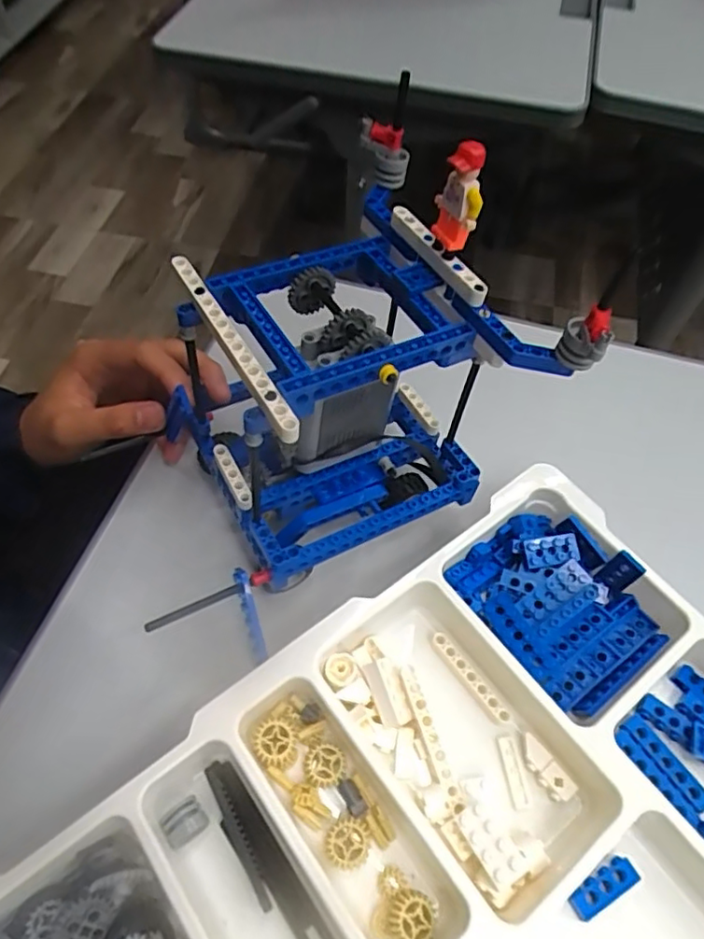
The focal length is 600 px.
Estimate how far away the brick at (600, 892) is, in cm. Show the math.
Edge pixels: (572, 910), (632, 863)
Physical size ~ 3.4 cm
Size in pixels = sqrt((632 - 572)**2 + (910 - 863)**2) = 76 px
Distance from the camera = focal length * physical size / size in pixels = 600 * 3.4 / 76 = 26.8 cm
